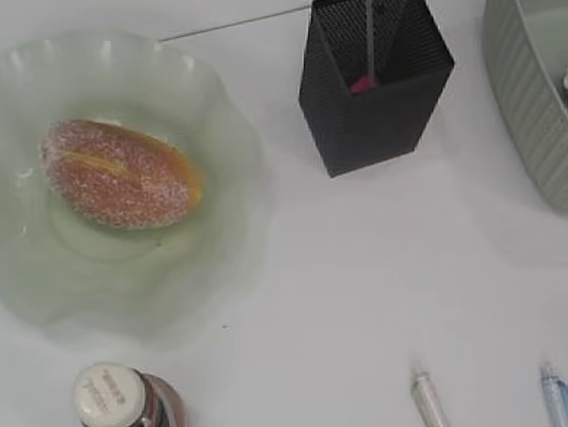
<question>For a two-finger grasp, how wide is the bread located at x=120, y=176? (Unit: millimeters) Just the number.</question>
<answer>64</answer>
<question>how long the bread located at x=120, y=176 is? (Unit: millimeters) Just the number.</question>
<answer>111</answer>
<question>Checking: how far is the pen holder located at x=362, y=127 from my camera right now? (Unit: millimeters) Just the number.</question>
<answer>489</answer>
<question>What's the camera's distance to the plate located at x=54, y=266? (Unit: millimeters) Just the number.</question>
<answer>505</answer>
